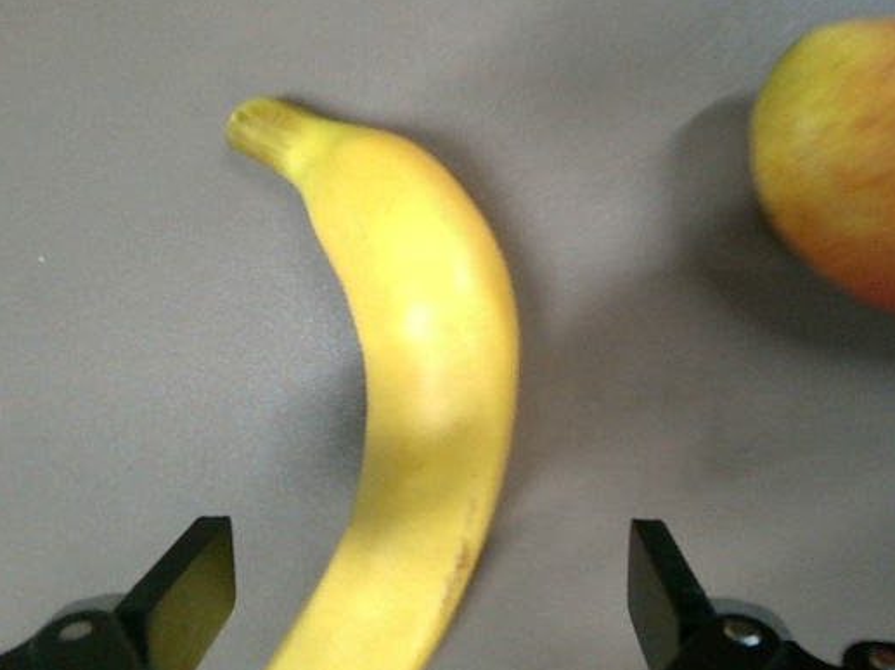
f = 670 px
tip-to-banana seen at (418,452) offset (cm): left 0.2, up 2.9 and back 0.8
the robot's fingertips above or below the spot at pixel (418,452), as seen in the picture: below
